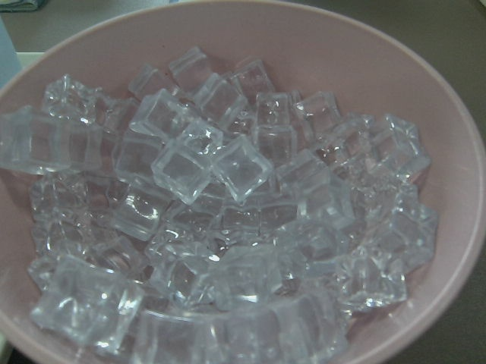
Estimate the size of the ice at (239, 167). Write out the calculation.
Real size ≈ 2.7 cm
Endpoints: (224, 149), (257, 187)
Size in the image = √((257 − 224)² + (187 − 149)²) = 50 px
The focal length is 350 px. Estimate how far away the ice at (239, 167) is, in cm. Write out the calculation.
Distance from the camera = focal length × real size / size in the image = 350 × 2.7 / 50 = 18.9 cm
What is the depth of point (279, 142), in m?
0.204
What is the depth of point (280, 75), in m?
0.227
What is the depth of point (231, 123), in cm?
21.1
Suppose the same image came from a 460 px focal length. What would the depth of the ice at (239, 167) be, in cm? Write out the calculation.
Distance from the camera = focal length × real size / size in the image = 460 × 2.7 / 50 = 24.8 cm
